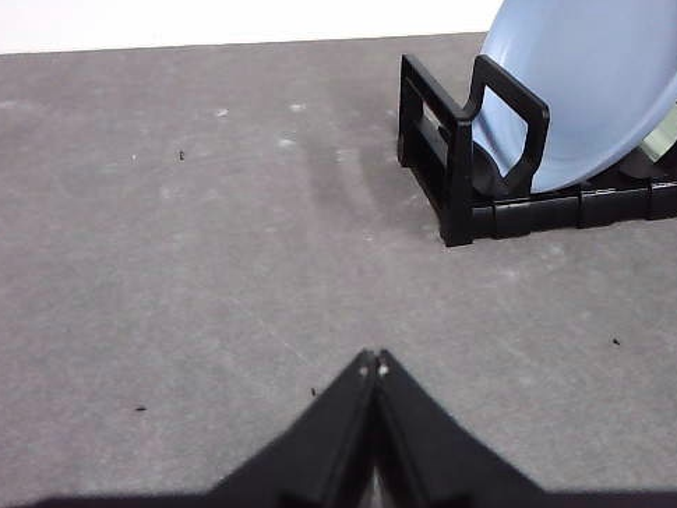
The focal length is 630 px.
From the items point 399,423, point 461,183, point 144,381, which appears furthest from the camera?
point 461,183

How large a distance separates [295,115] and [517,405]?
1.120ft

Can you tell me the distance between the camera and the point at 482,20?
736mm

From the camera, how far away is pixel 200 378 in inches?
11.29

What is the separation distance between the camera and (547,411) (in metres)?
0.265

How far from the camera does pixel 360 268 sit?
352mm

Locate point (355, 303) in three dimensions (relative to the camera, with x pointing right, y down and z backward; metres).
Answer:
(0.009, 0.026, -0.328)

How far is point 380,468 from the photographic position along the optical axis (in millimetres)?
112

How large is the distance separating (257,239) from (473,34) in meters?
0.471

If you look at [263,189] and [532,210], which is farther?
[263,189]

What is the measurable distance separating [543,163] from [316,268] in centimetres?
15.2

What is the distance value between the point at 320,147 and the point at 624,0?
22.7cm

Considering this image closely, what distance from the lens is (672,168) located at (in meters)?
0.380

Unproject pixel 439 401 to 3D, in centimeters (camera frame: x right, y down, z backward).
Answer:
(4.3, 6.4, -27.2)

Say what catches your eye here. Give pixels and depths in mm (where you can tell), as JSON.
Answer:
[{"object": "rack", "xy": [475, 172]}, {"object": "blue plate", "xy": [614, 41], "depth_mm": 372}]

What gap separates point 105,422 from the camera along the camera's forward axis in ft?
0.883

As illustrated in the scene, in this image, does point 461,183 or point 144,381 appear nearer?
point 144,381

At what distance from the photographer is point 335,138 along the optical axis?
0.493 m
